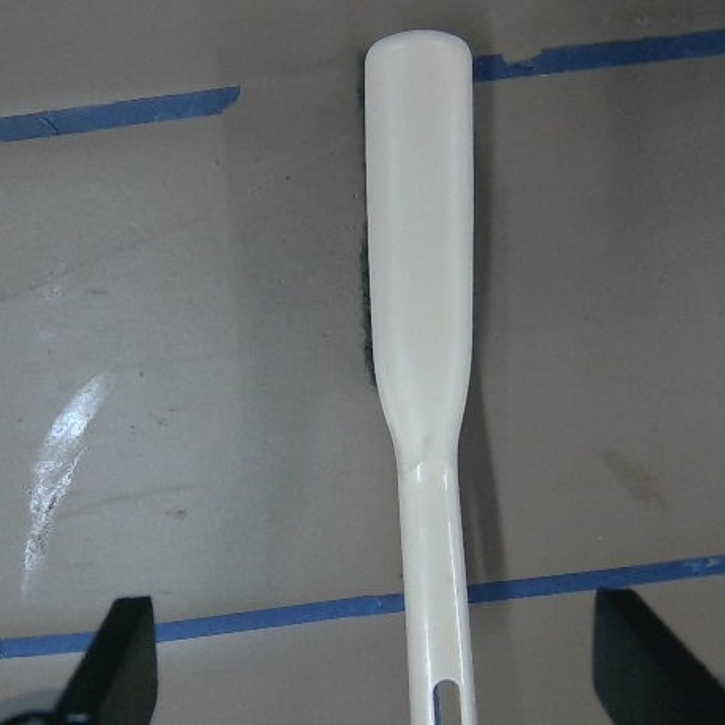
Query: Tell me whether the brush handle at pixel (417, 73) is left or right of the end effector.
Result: right
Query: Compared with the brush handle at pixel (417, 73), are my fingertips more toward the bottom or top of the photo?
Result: bottom
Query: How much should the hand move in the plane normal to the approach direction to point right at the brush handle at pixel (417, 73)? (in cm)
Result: right 2.4 / up 14.2
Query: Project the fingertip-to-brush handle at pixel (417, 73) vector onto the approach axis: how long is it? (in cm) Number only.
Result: 11.5
